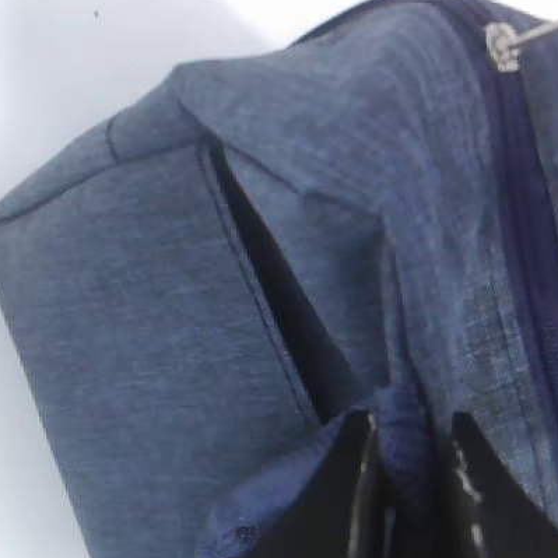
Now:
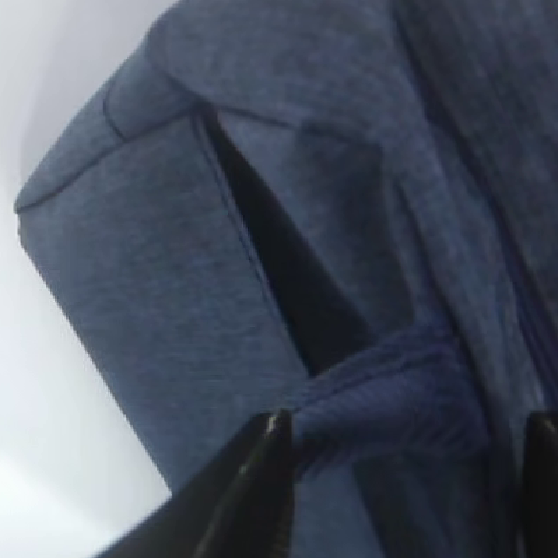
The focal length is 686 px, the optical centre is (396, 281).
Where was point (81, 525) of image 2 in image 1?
out of view
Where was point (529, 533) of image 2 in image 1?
on the gripper
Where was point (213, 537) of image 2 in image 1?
on the gripper
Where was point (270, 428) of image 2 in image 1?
on the gripper
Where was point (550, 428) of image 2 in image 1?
on the gripper
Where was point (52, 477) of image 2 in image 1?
out of view
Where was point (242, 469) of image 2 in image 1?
on the gripper
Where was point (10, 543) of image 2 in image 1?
out of view
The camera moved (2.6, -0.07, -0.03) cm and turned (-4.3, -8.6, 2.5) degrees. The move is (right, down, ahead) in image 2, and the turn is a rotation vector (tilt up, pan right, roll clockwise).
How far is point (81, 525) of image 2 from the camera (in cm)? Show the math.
Match in image 1: out of view, so can't triangulate
Depth by eye ≈ 26.5 cm
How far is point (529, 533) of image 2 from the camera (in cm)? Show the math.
Match in image 1: it moves with the camera, so can't triangulate
Depth by eye ≈ 11.3 cm
